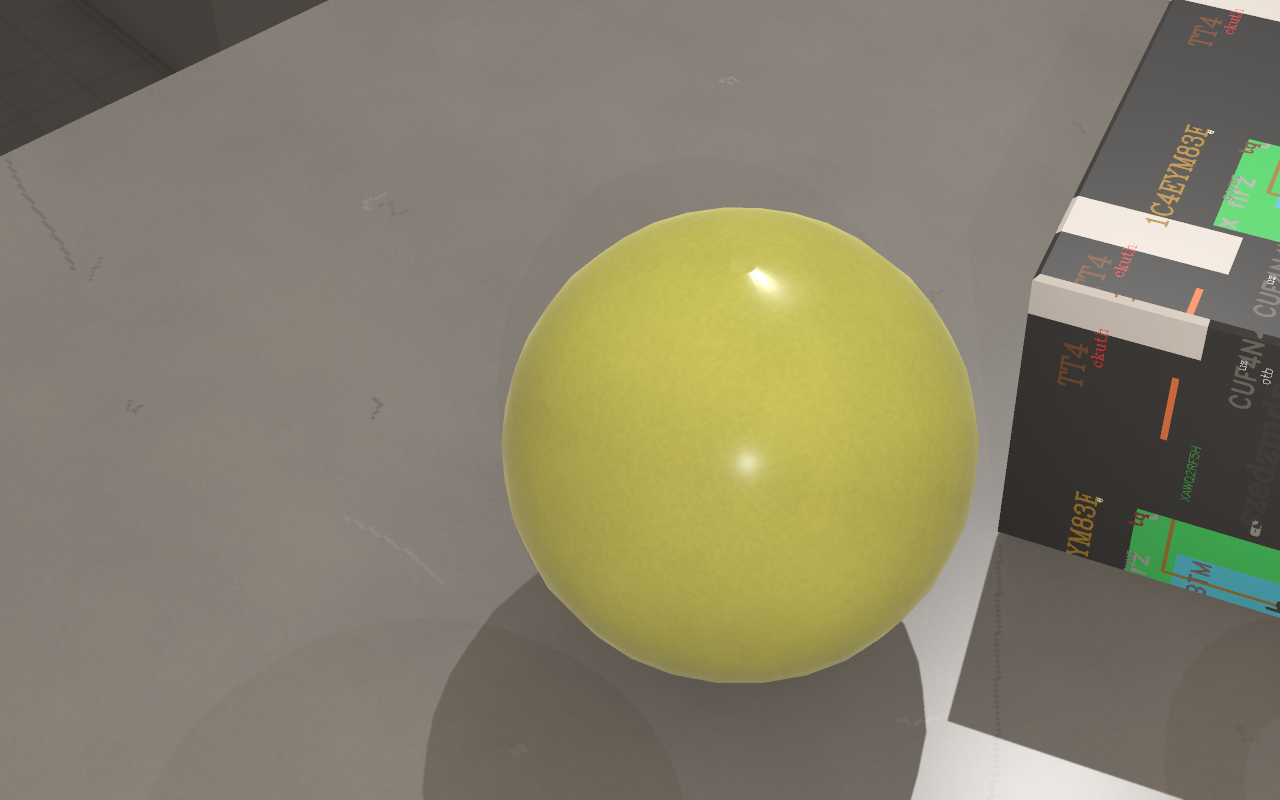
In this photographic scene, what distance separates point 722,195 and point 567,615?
0.103m

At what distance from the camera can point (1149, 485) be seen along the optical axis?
13.24 inches

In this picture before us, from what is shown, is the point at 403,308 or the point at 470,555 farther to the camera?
the point at 403,308

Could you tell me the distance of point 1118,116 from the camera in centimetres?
34.5

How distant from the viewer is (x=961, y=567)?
35.2cm

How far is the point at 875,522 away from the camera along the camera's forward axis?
29.7 cm

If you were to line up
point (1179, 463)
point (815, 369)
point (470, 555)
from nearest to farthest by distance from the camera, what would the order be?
point (815, 369) < point (1179, 463) < point (470, 555)

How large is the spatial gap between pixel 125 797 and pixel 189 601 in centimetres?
3.6

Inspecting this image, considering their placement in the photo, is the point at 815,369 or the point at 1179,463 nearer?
the point at 815,369

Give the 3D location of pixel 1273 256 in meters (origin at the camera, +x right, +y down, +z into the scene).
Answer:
(0.089, -0.020, 0.322)

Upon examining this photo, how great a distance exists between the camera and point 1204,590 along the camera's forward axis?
1.134 ft

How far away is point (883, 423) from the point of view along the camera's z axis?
11.66 inches

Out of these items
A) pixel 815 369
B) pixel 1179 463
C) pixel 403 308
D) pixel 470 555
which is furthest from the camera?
pixel 403 308

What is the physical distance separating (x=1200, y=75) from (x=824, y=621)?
0.112m

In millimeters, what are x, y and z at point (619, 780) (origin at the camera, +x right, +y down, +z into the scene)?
(-3, 54, 324)

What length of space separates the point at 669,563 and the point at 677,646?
0.051 feet

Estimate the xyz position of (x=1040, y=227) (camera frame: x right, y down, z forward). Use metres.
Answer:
(0.071, -0.031, 0.410)

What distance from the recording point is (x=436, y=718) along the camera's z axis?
0.332 meters

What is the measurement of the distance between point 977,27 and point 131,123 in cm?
16.5

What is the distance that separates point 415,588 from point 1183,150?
0.433 ft

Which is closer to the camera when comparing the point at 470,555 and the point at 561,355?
the point at 561,355

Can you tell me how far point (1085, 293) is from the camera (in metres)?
0.318

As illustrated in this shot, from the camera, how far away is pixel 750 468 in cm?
29.1
